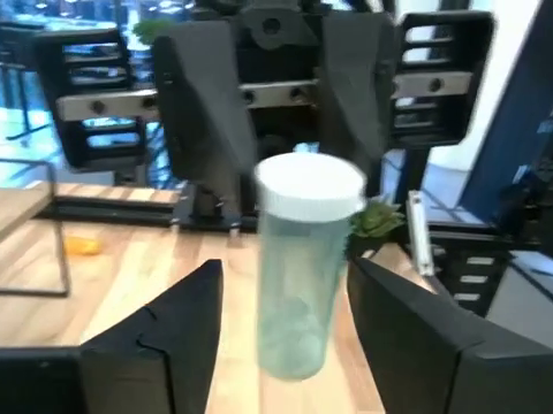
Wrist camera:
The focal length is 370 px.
end effector tip to the teal medicine bottle located at (302, 288) distance - 19 millimeters
